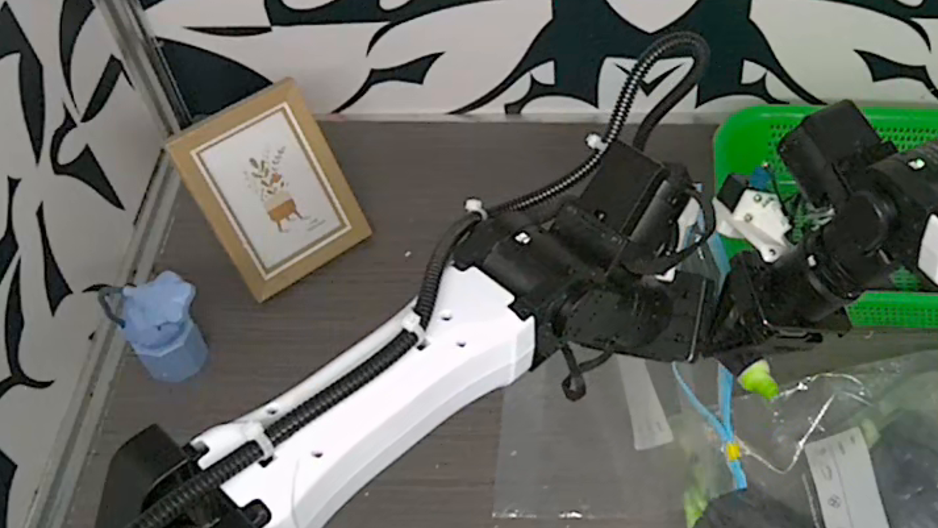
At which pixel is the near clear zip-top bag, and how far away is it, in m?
(884, 504), 0.846 m
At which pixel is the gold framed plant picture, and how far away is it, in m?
(265, 173), 1.035 m
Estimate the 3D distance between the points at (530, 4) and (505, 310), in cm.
66.8
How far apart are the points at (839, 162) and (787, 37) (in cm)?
52.4
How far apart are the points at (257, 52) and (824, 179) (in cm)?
76.8
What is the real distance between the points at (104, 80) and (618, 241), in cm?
79.0
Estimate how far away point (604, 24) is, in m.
1.17
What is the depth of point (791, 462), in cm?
92.1
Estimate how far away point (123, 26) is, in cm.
112.2
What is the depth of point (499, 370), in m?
0.55
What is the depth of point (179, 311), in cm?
83.5
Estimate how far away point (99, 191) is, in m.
1.11
